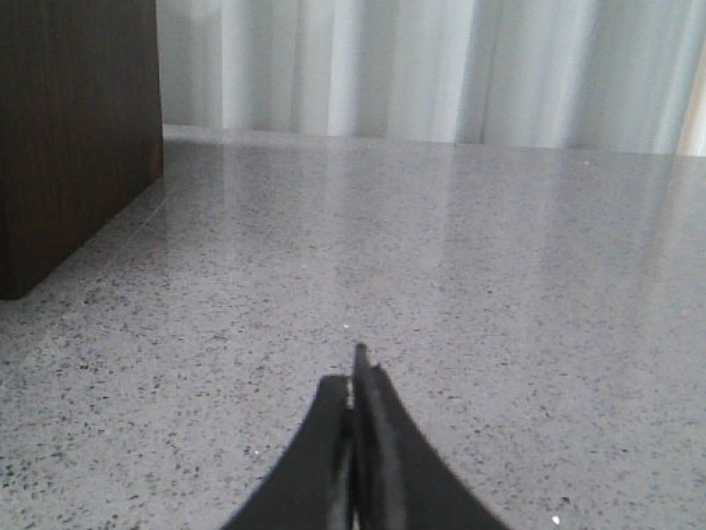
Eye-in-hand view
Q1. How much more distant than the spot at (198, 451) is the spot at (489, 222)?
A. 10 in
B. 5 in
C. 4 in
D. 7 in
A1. A

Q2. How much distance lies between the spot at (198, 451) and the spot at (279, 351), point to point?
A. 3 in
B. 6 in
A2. A

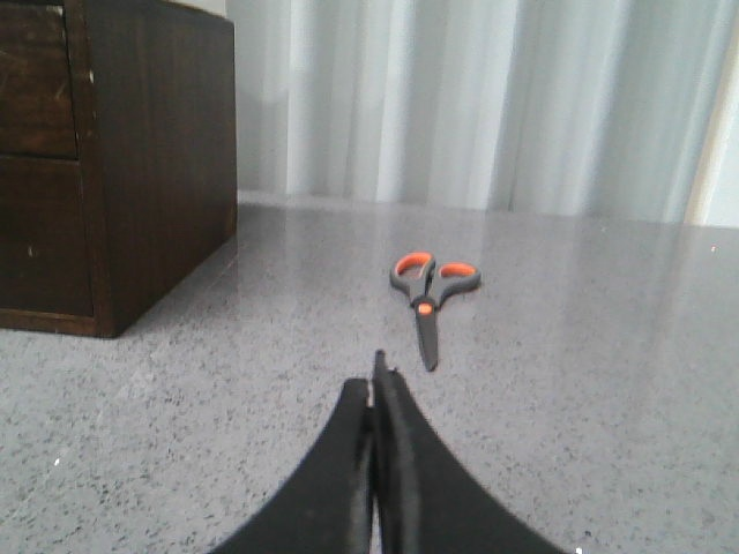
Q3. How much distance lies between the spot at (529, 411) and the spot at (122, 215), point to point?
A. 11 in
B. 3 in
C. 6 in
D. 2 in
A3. A

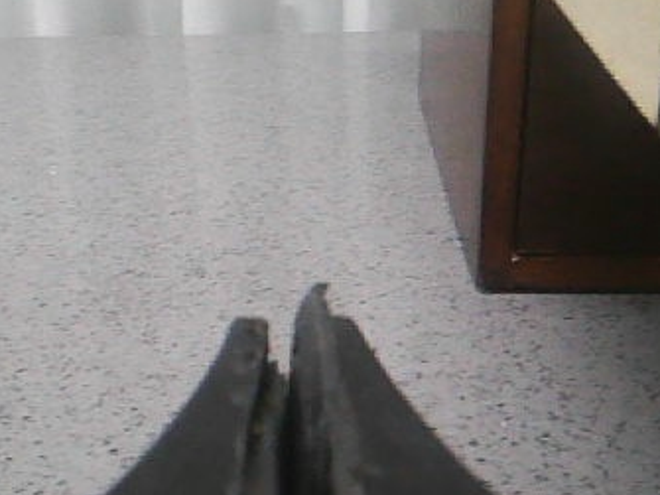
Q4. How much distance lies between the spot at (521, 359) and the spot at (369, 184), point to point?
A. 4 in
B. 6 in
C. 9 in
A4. B

